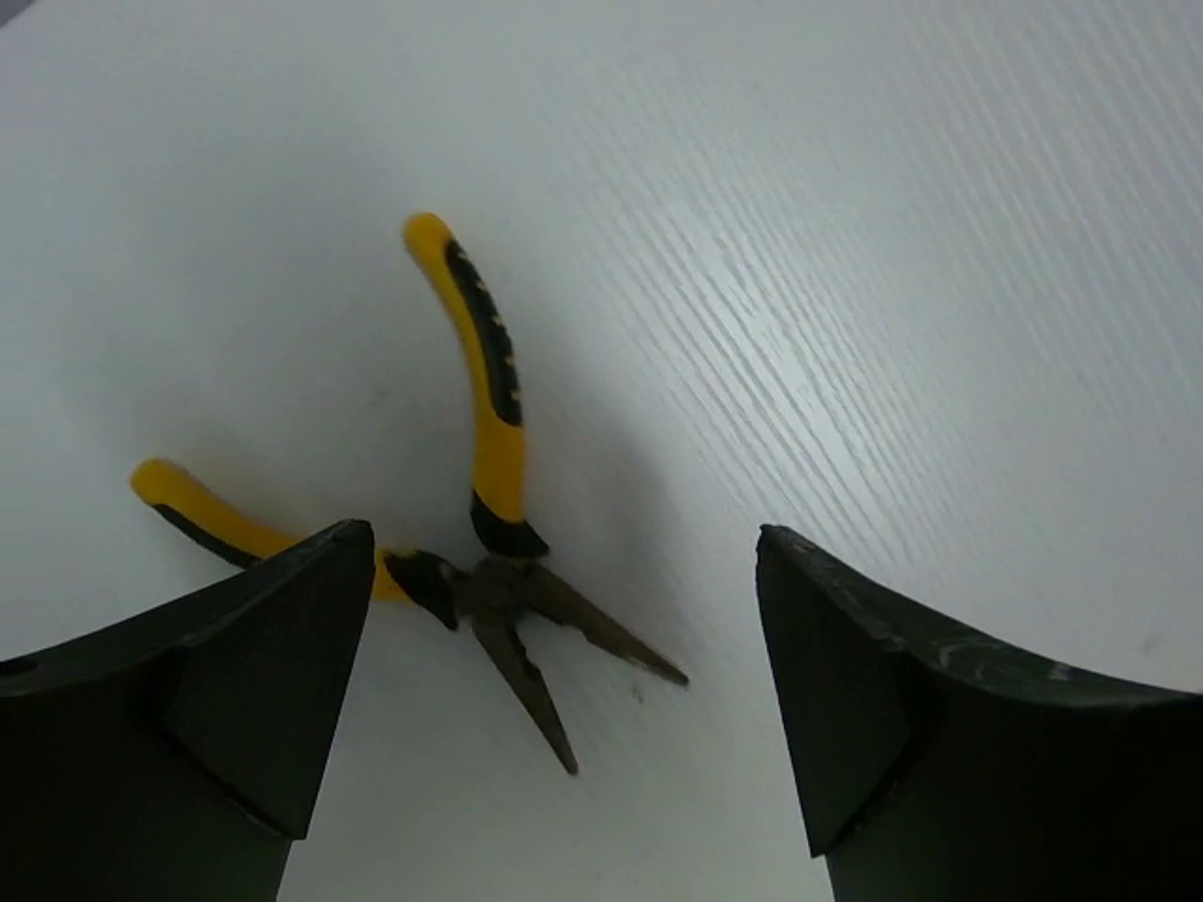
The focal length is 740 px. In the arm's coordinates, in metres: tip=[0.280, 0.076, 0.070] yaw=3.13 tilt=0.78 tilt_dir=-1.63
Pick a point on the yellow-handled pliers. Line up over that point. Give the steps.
Yellow-handled pliers: at (508, 587)
Where the gripper would land: (561, 492)
Error right in the picture ≈ -0.015 m
Error up in the picture ≈ -0.025 m
Picture right, in the arm's axes = (cos(yaw), sin(yaw)) = (cos(3.13), sin(3.13)) = (-1.000, 0.012)
Picture up, in the arm's axes = (-sin(yaw), cos(yaw)) = (-0.012, -1.000)
Move = error right · picture right + error up · picture up = -0.015 · (-1.000, 0.012) + (-0.025) · (-0.012, -1.000) = (0.015, 0.025) m
Target = tip + move = (0.280, 0.076) + (0.015, 0.025) = (0.295, 0.101) m
Distance to move = √(0.015² + 0.025²) = 0.029 m
Already lined up (within 0.02 m)? 0.029 ≥ 0.02, so no
